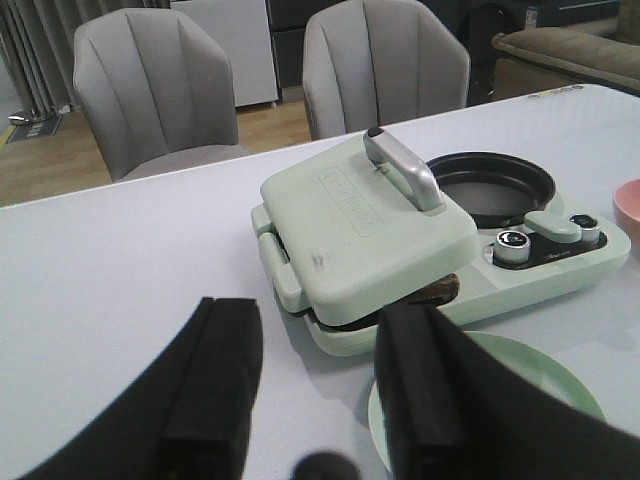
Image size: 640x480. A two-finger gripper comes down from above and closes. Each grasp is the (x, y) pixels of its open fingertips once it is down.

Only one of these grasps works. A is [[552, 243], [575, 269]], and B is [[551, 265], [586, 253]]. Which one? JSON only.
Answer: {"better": "B", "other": "finger_hits_object"}

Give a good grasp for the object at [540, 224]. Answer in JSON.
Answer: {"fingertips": [[515, 225], [591, 263]]}

